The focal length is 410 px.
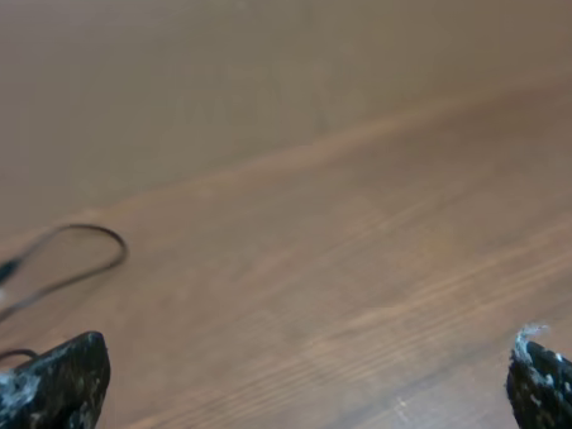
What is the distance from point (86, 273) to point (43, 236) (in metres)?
0.14

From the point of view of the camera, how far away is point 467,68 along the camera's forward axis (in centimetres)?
72.6

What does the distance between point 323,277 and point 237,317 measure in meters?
0.09

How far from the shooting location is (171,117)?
0.59 meters

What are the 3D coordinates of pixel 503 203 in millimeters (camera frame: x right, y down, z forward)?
(242, -13, 441)

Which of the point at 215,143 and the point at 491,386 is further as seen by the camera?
the point at 215,143

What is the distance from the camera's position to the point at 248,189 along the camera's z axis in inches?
22.30

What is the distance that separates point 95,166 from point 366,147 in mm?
385

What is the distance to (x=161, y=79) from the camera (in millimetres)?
559

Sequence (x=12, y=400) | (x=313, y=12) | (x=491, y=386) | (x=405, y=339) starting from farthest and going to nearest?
(x=313, y=12) → (x=405, y=339) → (x=491, y=386) → (x=12, y=400)

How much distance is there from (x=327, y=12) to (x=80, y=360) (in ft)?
2.01

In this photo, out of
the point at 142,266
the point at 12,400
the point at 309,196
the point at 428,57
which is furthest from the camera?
the point at 428,57

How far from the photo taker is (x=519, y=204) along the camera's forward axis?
434mm

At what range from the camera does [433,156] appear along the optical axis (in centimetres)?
55.5

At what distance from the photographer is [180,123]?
0.59 meters

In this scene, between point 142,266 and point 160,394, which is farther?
point 142,266

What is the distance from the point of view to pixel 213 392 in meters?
0.32

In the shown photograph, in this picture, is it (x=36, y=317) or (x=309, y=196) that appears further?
(x=309, y=196)

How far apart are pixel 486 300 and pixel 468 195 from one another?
0.542ft

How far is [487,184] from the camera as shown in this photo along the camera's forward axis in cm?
47.7

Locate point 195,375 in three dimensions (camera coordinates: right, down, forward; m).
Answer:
(-0.071, 0.127, 0.331)

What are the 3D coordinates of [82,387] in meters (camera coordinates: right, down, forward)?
(-0.042, 0.036, 0.088)

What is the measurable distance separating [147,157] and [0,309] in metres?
0.26
